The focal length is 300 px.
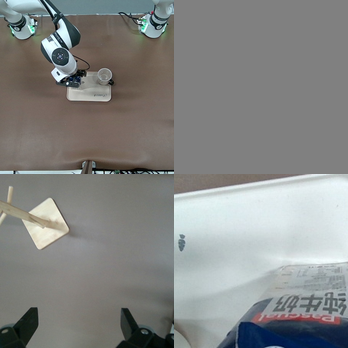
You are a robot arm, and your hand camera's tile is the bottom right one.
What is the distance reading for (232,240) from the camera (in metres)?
0.306

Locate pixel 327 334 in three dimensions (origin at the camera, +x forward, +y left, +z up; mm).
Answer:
(124, -28, -32)

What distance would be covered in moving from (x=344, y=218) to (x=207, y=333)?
19.1cm

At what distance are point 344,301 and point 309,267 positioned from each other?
111mm

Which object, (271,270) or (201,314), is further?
(201,314)

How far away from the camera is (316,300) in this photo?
17.0 cm

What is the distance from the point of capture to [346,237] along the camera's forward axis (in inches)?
11.01

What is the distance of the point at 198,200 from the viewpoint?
1.000 ft

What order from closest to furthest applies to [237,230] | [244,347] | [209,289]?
[244,347] < [237,230] < [209,289]

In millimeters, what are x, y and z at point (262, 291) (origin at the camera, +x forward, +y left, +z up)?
(311, -2, -32)

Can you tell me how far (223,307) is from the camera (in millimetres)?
324

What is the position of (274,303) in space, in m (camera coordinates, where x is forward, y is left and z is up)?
(0.172, -0.008, -0.025)

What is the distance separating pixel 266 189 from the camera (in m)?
0.288

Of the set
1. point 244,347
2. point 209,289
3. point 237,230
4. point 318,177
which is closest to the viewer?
point 244,347

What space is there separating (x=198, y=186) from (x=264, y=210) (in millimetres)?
66

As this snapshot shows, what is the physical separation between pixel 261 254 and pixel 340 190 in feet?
0.320

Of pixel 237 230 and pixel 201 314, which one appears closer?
pixel 237 230

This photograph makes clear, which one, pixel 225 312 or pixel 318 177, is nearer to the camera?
pixel 318 177

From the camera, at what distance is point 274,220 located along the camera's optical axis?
29.2 centimetres

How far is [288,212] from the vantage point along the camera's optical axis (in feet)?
0.943

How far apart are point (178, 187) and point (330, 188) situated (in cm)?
14.4

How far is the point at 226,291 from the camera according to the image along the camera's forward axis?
1.047ft

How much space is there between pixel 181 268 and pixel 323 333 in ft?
0.746
